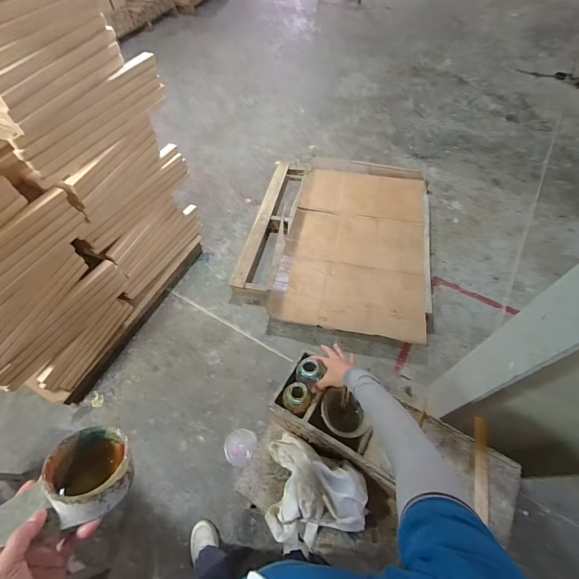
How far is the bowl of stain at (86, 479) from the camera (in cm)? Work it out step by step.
Endpoints: (45, 492), (132, 457)
True size ≈ 10.4 cm
Size in the image = √((132 - 45)² + (492 - 457)²) = 94 px
Focal length ≈ 310 px
Depth = focal length · true size / size in the image = 310 · 10.4 / 94 = 34.3 cm
